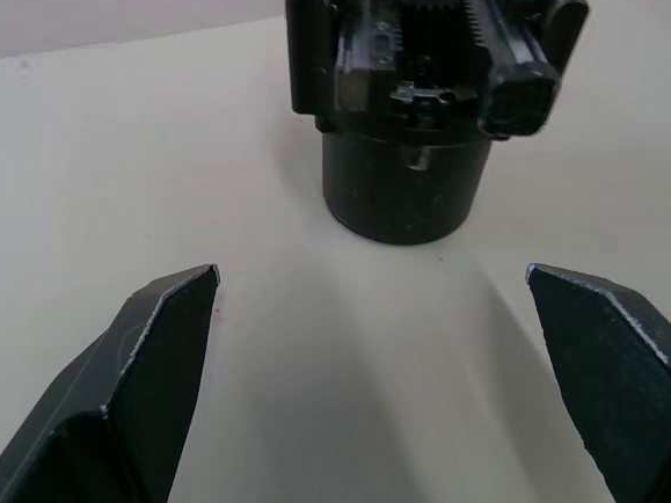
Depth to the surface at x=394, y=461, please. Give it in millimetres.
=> 98 millimetres
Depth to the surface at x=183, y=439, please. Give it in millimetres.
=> 78 millimetres
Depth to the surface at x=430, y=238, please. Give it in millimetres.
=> 134 millimetres
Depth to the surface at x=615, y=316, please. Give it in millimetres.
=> 71 millimetres
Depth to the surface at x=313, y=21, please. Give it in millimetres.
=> 79 millimetres
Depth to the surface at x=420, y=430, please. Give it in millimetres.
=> 102 millimetres
